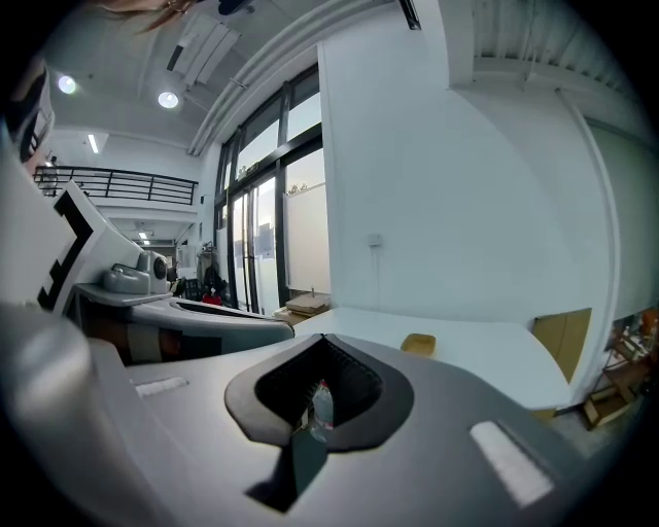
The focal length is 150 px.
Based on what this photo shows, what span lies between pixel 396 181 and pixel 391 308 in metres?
0.822

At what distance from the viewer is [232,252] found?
284.5 cm

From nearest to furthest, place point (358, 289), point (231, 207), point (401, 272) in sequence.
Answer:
1. point (401, 272)
2. point (358, 289)
3. point (231, 207)

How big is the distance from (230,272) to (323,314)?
2.660m

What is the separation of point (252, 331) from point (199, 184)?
17.375ft

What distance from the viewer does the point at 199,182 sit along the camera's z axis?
133.83 inches

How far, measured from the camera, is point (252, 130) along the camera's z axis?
251.1 centimetres

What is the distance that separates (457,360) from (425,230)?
693mm

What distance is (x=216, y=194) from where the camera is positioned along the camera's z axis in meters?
3.292

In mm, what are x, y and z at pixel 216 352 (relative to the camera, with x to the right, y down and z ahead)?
(-60, 51, 67)

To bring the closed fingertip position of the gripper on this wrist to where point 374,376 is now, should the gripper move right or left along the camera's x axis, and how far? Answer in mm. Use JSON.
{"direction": "right", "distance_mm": 30}

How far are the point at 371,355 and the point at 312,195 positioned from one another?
1.794 meters

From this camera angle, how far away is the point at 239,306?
281.8cm

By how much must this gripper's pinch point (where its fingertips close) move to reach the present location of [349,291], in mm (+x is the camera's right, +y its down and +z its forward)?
(169, 184, 1019)

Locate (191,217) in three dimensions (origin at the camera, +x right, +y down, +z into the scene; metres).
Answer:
(-3.806, -1.172, 3.454)

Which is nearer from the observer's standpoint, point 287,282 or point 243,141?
point 287,282

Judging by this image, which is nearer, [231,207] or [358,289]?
[358,289]

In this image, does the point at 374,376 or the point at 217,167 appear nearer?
the point at 374,376

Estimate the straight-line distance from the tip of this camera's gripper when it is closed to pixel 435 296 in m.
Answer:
0.964

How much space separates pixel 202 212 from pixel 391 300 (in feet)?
14.494

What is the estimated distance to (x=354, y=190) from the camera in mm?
1058

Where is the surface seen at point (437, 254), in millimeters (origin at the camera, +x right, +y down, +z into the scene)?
(635, -28, 795)

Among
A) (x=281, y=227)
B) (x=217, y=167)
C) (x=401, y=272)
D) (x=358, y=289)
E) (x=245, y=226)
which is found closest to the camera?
(x=401, y=272)

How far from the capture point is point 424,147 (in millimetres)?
764

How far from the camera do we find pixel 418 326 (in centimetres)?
70.4

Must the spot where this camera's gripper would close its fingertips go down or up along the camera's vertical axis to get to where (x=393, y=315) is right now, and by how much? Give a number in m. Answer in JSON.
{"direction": "down", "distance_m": 0.293}

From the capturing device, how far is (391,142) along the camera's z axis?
0.873m
